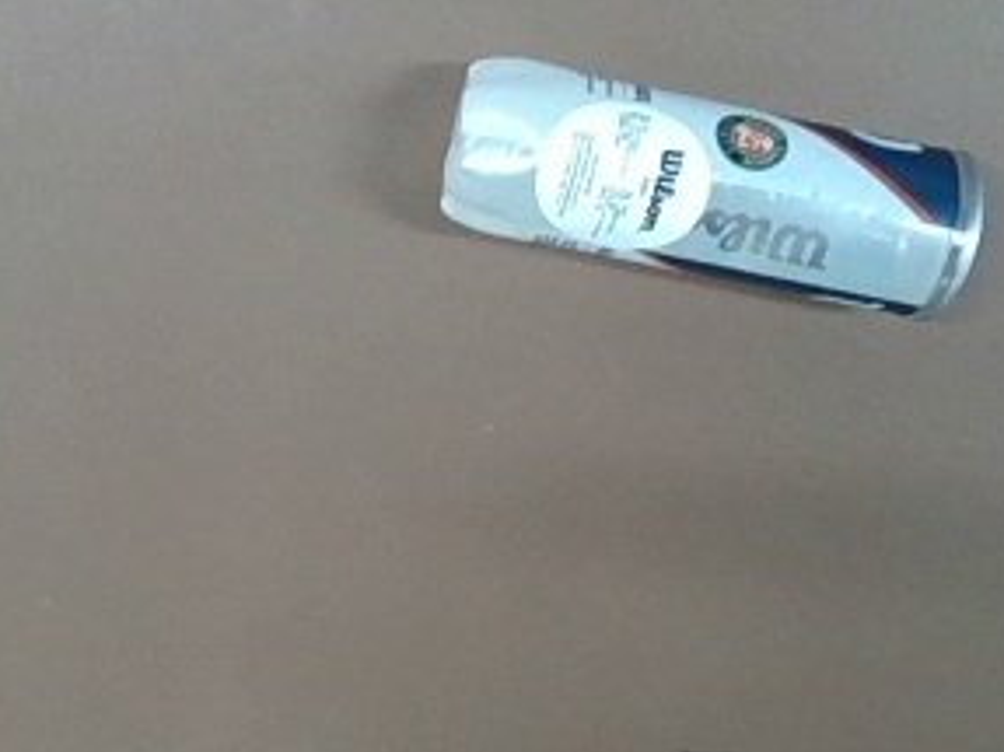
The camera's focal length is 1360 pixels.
- Judging by the image, how wide do you think the can at (575, 162) is? Roughly is fine. Don't use digits.
- Seven centimetres.
- What's the overall length of the can at (575, 162)? Roughly is fine. Don't use digits.
- Twenty-two centimetres.
